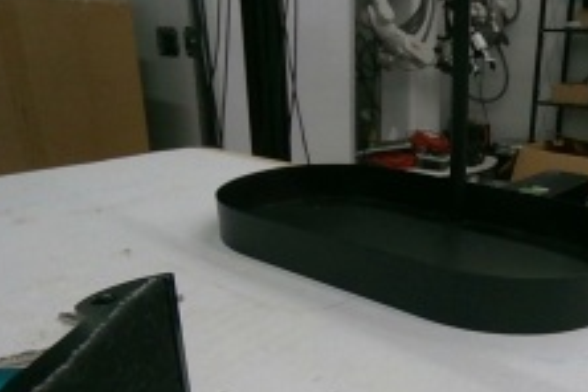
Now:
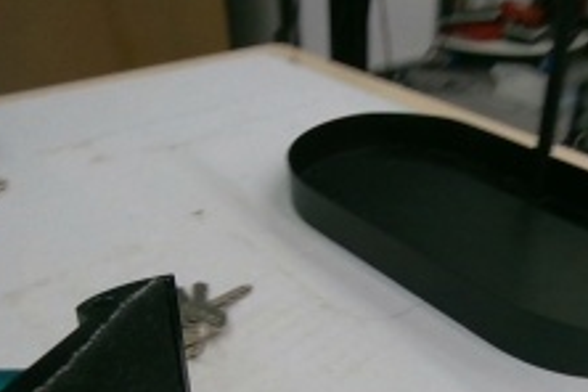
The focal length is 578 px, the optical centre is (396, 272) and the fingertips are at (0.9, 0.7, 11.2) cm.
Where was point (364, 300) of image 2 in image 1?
[298, 299]
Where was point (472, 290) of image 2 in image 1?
[404, 267]
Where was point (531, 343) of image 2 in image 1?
[466, 307]
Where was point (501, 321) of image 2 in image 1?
[437, 294]
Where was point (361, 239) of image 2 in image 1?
[294, 249]
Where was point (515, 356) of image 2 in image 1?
[452, 325]
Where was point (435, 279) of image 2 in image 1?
[368, 267]
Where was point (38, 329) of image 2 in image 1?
out of view
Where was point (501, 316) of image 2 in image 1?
[434, 286]
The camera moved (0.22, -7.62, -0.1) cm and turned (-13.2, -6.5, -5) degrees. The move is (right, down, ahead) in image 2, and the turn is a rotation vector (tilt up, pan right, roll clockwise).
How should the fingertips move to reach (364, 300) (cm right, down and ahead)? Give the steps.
In image 1: (298, 299)
Lens distortion: small
Corrected for the turn = (298, 299) rotated by (13.2, 6.5, 5) degrees = (367, 159)
Parallax in y = 159 − 300 = -141 px
Pixels from centre = 159 − 272 = -113 px
Depth = (focal length × move down − pixels from centre × move ahead) / parallax = (578 × (-7.62) − (-113) × (-0.1)) / (-141) = (-4404.36 − 11.3) / (-141) = -4415.66 / (-141) = 31.3 cm
Right of the camera = (x − centre x) × depth / focal length = (364 − 396) × 31.3 / 578 = -1.7 cm
Down from the camera = (y − centre y) × depth / focal length = (300 − 272) × 31.3 / 578 = 1.5 cm
From the fingertips = (right, down, depth) − fingertips = (-1.7, 1.5, 31.3) − (0.9, 0.7, 11.2) = (-2.6, 0.8, 20.1) cm
Between the fingers? no
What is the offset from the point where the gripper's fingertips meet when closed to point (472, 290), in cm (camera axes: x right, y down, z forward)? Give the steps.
In image 1: (404, 267)
Lens distortion: small
Corrected for the turn = (404, 267) rotated by (13.2, 6.5, 5) degrees = (478, 134)
Parallax in y = 134 − 290 = -156 px
Pixels from centre = 134 − 272 = -138 px
Depth = (focal length × move down − pixels from centre × move ahead) / parallax = (578 × (-7.62) − (-138) × (-0.1)) / (-156) = (-4404.36 − 13.8) / (-156) = -4418.16 / (-156) = 28.3 cm
Right of the camera = (x − centre x) × depth / focal length = (472 − 396) × 28.3 / 578 = 3.7 cm
Down from the camera = (y − centre y) × depth / focal length = (290 − 272) × 28.3 / 578 = 0.9 cm
From the fingertips = (right, down, depth) − fingertips = (3.7, 0.9, 28.3) − (0.9, 0.7, 11.2) = (2.8, 0.2, 17.1) cm
Between the fingers? no
